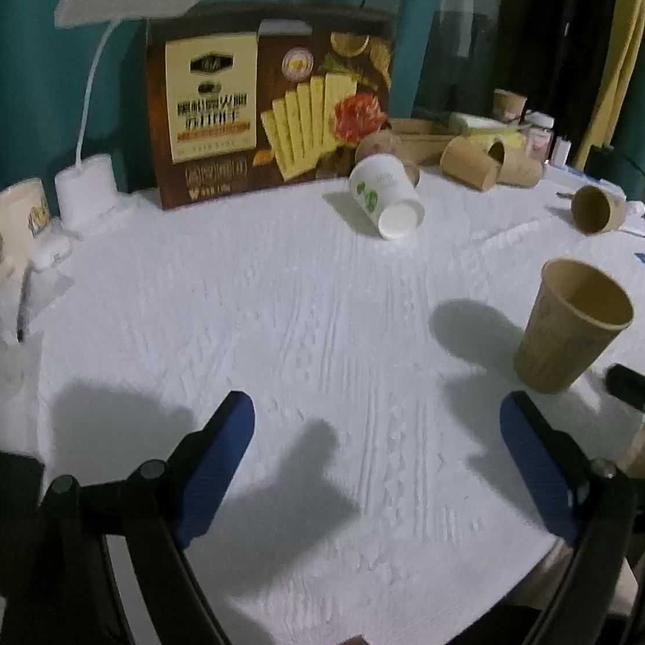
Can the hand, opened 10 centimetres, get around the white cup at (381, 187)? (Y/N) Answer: Y
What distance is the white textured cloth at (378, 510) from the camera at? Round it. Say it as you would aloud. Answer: seventeen centimetres
